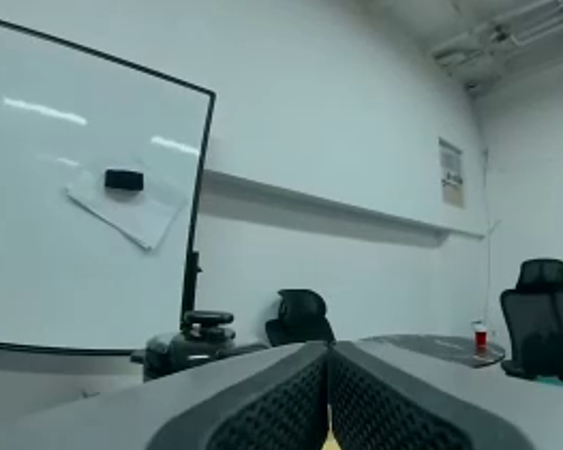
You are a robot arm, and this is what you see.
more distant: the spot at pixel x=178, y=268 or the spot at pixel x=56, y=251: The spot at pixel x=178, y=268.
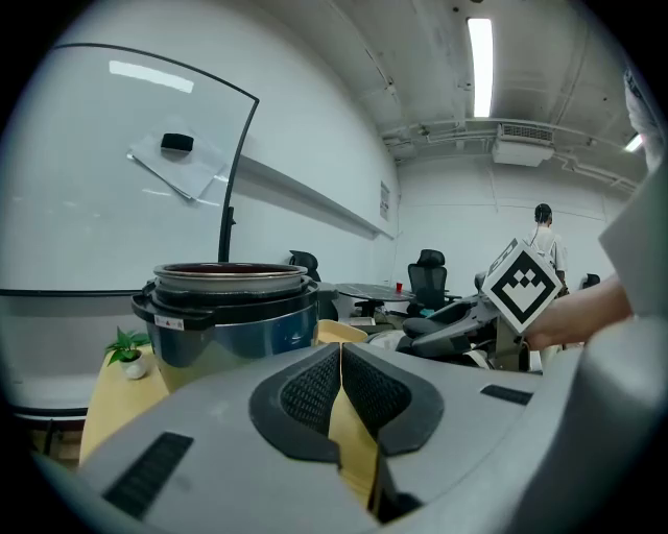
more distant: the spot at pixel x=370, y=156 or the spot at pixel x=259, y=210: The spot at pixel x=370, y=156.
